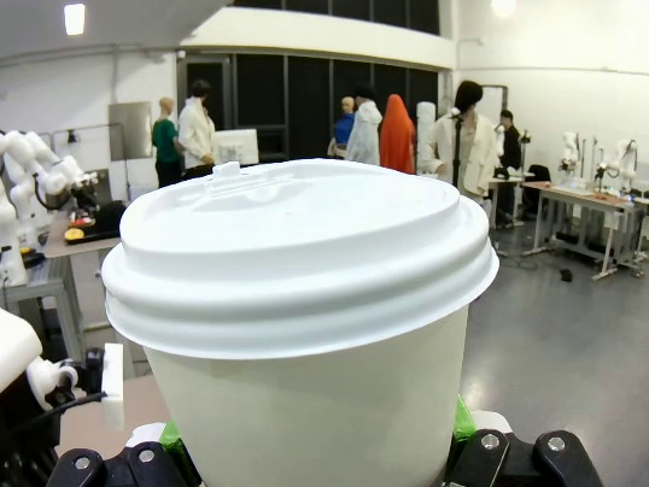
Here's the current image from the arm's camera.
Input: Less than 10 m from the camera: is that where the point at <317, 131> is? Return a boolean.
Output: true
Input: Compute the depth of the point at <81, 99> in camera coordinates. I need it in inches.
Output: 208.4 in
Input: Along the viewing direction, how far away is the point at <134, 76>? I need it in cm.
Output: 561.5 cm
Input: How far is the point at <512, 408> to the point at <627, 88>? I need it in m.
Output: 5.168 m
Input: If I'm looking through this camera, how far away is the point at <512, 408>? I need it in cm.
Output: 204.6 cm
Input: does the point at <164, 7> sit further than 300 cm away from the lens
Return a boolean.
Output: true
